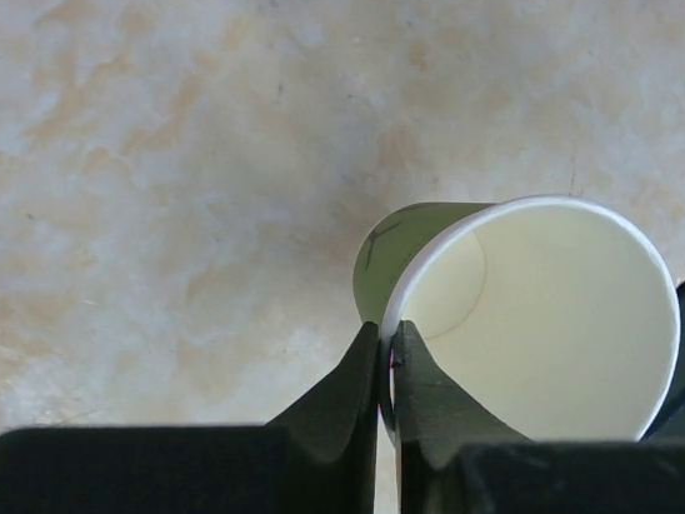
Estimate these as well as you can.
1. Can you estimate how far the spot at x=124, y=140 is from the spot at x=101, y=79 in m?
0.027m
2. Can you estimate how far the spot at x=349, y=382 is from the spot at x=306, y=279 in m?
0.174m
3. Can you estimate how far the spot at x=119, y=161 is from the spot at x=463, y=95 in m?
0.171m
